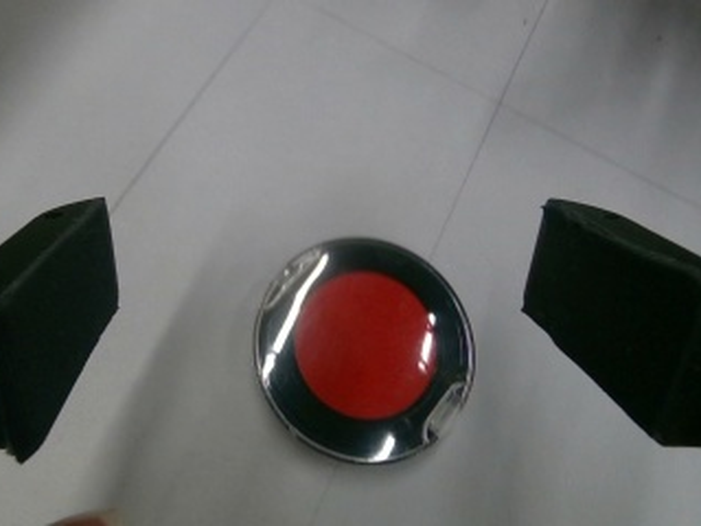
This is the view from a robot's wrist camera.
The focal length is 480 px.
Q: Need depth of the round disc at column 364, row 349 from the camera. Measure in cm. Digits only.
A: 13.2
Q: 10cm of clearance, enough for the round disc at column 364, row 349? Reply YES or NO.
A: YES
